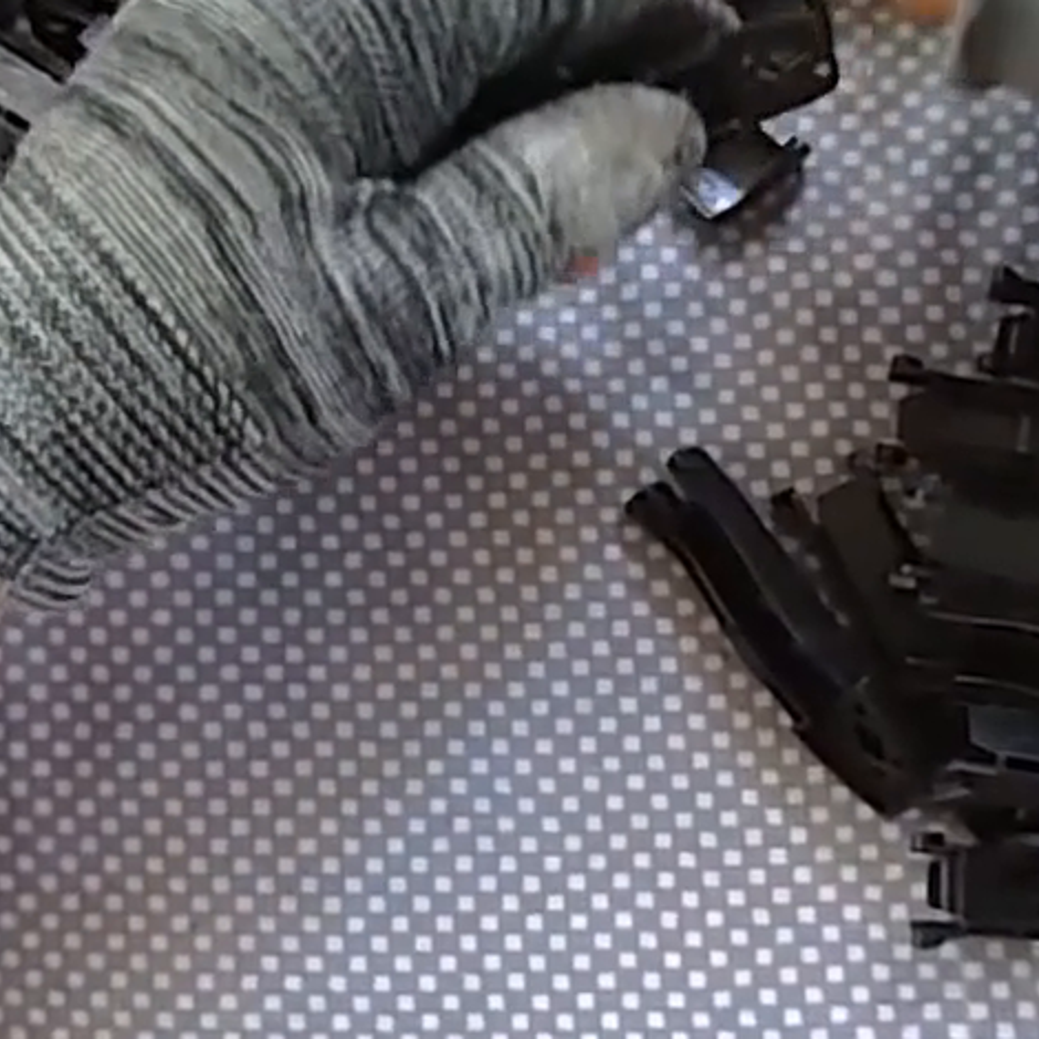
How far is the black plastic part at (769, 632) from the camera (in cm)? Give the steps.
Edge pixels: (652, 483), (928, 792)
True size: about 7.0 cm
Size in the image = sqrt((928 - 652)^2 + (792 - 483)^2) = 414 px
Focal length: about 1430 px
Distance = focal length * true size / size in the image = 1430 * 7.0 / 414 = 24.2 cm
